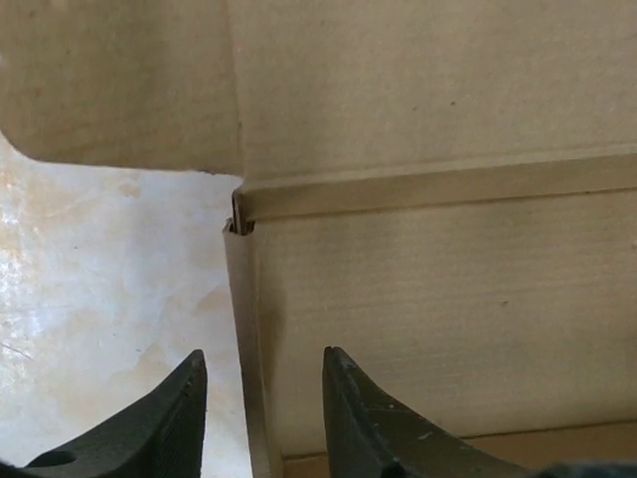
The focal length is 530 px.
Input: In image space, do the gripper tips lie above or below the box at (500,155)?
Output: In the frame, the gripper tips are below the box at (500,155).
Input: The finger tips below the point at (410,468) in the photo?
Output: No.
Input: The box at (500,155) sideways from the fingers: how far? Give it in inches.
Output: Probably 3in to the right.
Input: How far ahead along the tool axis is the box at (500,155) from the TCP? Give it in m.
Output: Still 0.06m.
